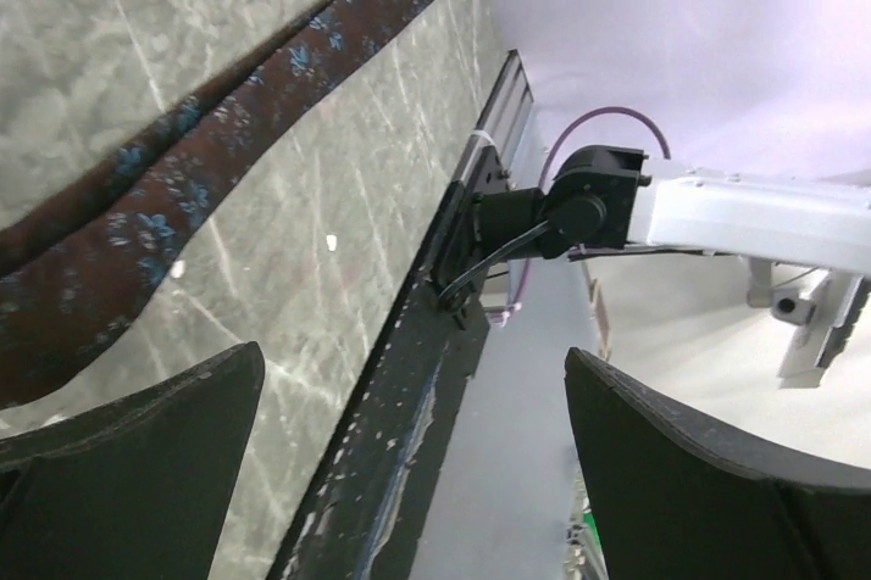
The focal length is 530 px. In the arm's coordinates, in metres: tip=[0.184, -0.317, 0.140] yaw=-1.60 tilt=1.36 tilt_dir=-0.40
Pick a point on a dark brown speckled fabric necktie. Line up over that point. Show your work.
Dark brown speckled fabric necktie: at (33, 304)
Going straight down, the gripper lands at: (144, 376)
Gap right in the image ≈ -0.051 m
Gap up in the image ≈ 0.017 m
Image right, in the arm's axes = (cos(yaw), sin(yaw)) = (cos(-1.60), sin(-1.60)) = (-0.029, -1.000)
Image up, in the arm's axes = (-sin(yaw), cos(yaw)) = (1.000, -0.029)
Move = gap right · image right + gap up · image up = -0.051 · (-0.029, -1.000) + 0.017 · (1.000, -0.029) = (0.018, 0.051) m
New position = tip + move = (0.184, -0.317) + (0.018, 0.051) = (0.202, -0.266) m
Distance to move = √(0.018² + 0.051²) = 0.054 m
Already lined up (within 0.02 m)? 0.054 ≥ 0.02, so no
